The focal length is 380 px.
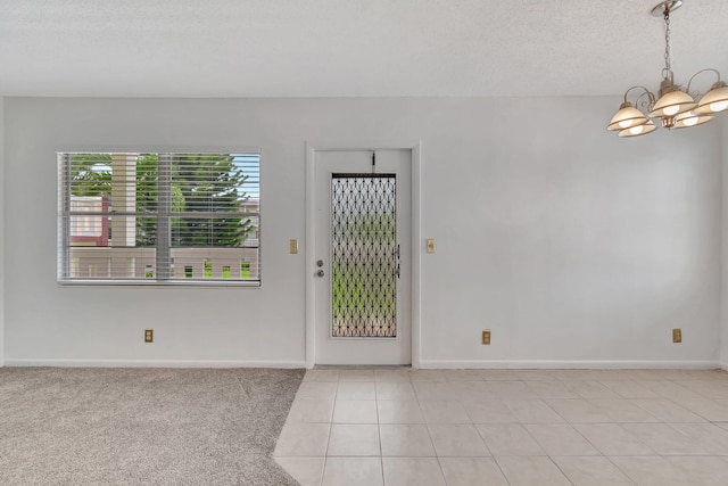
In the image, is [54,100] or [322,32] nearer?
[322,32]

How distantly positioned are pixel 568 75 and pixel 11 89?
15.1ft

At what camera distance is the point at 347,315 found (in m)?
3.48

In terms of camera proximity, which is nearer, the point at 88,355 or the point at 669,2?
the point at 669,2

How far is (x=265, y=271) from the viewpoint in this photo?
3422 mm

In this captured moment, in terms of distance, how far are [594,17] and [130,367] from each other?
14.3ft

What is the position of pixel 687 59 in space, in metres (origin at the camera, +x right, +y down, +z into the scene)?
(2.28, -1.29, 2.68)

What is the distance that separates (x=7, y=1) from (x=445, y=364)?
149 inches

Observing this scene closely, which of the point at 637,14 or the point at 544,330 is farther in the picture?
the point at 544,330

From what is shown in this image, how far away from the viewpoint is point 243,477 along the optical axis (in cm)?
187

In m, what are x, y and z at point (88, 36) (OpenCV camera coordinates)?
(-1.74, -1.30, 2.40)

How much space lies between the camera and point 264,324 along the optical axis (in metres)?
3.43

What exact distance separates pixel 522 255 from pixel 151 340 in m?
3.42

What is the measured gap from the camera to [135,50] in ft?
8.43

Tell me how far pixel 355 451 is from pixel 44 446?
1.75 m

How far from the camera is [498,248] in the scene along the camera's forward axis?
134 inches

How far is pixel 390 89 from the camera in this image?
3.22 m

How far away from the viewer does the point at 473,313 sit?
3402 millimetres

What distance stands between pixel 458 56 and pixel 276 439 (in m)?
2.75

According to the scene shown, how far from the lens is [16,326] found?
11.3ft

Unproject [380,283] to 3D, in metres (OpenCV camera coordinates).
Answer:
(0.15, 0.37, 3.47)
